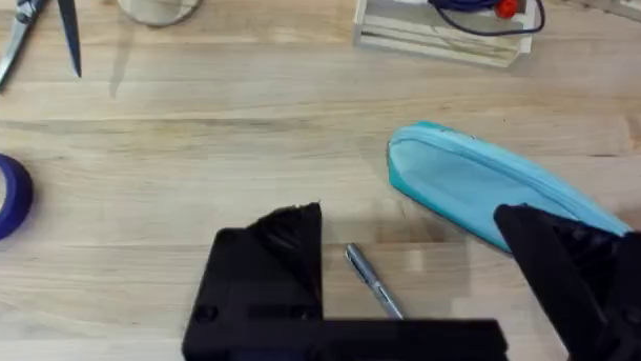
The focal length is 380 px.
The 3D distance between the spot at (554,89) and the spot at (442,103) comes to 125 millimetres.
The depth of the spot at (551,91) is 424 millimetres.
The camera's distance to the spot at (495,71) comes out to 430 millimetres.
